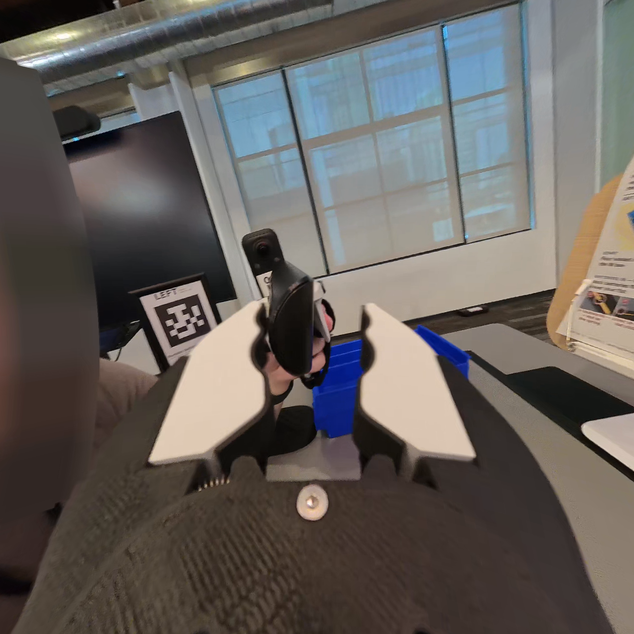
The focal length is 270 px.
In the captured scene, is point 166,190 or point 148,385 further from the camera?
point 166,190

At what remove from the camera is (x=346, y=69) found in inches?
101.35

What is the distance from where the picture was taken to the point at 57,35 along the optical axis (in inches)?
72.56

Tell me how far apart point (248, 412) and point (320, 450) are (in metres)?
0.457

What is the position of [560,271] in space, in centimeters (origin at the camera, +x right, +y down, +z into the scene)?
(266.2, -49.3, 290.7)

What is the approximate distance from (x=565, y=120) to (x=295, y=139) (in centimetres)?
257.2

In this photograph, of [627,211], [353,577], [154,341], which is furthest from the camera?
[154,341]

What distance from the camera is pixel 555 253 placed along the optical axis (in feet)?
9.551

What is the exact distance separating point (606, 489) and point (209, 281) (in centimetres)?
158.2

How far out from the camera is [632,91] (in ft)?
7.418

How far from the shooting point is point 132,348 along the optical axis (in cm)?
283.5

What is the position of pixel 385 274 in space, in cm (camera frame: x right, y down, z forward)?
(77.0, -47.4, 297.4)

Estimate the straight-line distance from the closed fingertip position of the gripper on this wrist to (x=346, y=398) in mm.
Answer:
361

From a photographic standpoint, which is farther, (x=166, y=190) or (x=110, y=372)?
(x=166, y=190)

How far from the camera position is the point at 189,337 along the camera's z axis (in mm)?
969

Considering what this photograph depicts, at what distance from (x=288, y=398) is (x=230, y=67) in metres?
3.241

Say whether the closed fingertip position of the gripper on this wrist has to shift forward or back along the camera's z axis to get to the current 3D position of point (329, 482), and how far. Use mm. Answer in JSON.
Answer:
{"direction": "back", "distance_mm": 91}

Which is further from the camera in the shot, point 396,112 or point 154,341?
point 396,112

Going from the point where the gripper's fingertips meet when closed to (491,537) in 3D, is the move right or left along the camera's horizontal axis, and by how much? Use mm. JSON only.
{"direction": "right", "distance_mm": 31}

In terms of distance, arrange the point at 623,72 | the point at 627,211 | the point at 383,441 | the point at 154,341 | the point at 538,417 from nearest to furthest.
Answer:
the point at 383,441
the point at 627,211
the point at 538,417
the point at 154,341
the point at 623,72

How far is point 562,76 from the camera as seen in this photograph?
243.4 centimetres

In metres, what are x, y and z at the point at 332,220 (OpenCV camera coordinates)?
(0.165, -1.058, 2.915)

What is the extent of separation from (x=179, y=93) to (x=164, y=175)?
1448mm

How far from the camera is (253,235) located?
0.320 m

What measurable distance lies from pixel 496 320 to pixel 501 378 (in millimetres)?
2516

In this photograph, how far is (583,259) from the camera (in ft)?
1.207

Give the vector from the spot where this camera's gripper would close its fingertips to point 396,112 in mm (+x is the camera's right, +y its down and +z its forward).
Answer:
(801, -2042, 2523)
